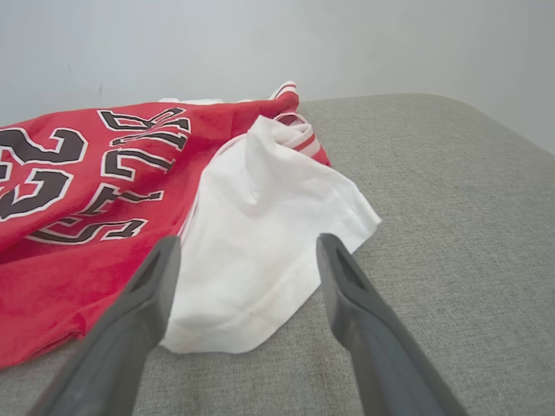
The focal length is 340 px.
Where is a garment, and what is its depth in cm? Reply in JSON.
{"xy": [274, 200], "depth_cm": 17.9}
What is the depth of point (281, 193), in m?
0.18
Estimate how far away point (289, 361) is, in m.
0.16
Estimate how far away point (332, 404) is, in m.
0.14
